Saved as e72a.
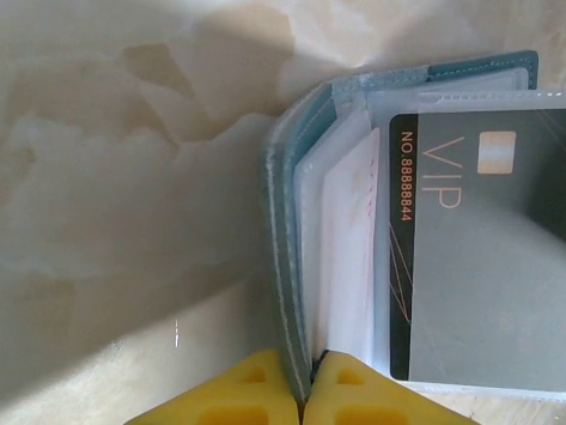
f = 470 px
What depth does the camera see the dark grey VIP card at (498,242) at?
0.124 m
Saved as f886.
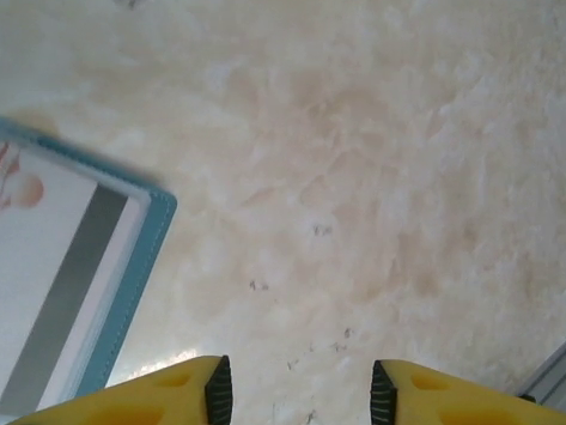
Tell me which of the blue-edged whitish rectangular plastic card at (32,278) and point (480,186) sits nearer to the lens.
the blue-edged whitish rectangular plastic card at (32,278)
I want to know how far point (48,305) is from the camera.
0.174 m
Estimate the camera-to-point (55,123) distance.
0.182 m
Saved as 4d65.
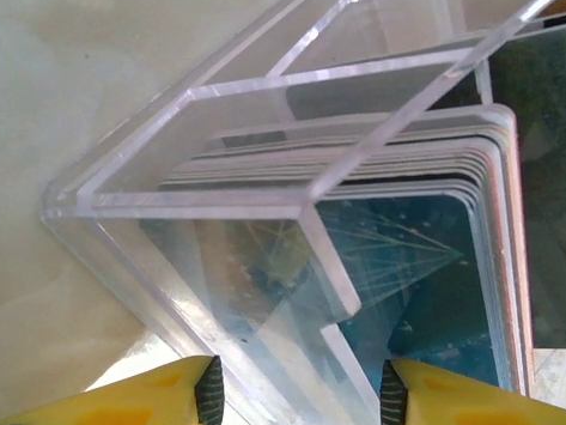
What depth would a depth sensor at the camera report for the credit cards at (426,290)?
0.070 m
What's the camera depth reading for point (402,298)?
0.072 m
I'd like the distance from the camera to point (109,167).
0.081 m
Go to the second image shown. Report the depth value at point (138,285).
0.194 m
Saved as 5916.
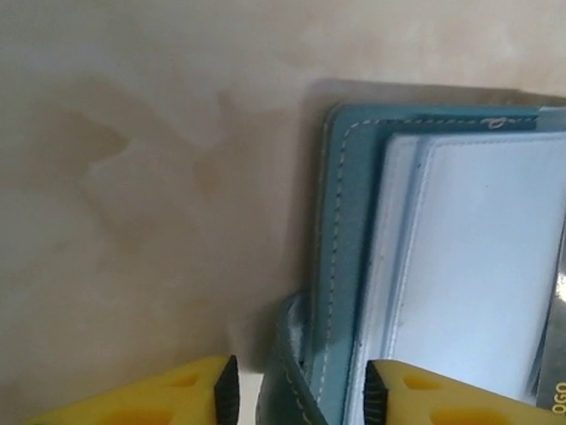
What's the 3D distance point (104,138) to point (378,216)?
0.052 m
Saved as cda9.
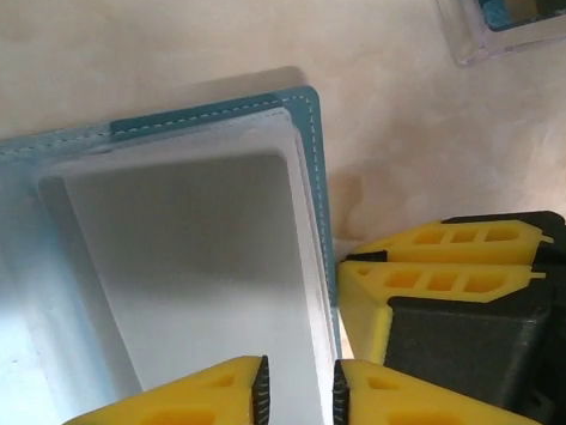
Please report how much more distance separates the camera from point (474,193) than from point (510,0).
0.047 m
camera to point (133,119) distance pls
0.117 m
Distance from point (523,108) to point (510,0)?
0.062 m
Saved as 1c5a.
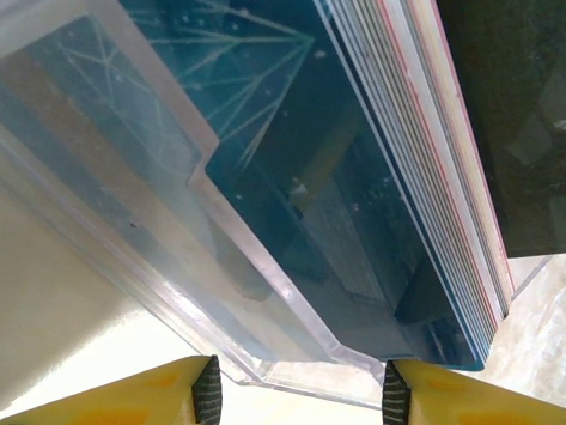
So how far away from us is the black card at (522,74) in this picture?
0.071 m
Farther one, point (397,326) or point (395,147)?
point (397,326)
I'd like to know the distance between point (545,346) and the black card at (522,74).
0.288 m
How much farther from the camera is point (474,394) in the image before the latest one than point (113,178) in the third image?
0.039 m
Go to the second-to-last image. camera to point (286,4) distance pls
0.131 m
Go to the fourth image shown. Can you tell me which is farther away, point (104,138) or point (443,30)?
point (443,30)
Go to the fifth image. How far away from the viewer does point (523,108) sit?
0.197 m
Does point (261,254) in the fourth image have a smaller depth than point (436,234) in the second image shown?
yep
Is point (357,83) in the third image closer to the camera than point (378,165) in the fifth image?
yep
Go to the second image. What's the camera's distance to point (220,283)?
0.233 m
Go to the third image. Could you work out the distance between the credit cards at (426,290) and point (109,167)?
0.056 m
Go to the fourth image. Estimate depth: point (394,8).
0.089 m
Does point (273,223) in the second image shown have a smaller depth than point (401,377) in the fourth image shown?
nope
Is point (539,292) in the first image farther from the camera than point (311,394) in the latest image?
nope
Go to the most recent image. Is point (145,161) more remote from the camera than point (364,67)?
yep
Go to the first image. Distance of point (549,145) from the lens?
0.113 m
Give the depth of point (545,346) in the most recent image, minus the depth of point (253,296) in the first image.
0.180 m
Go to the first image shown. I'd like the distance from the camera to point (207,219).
0.107 m
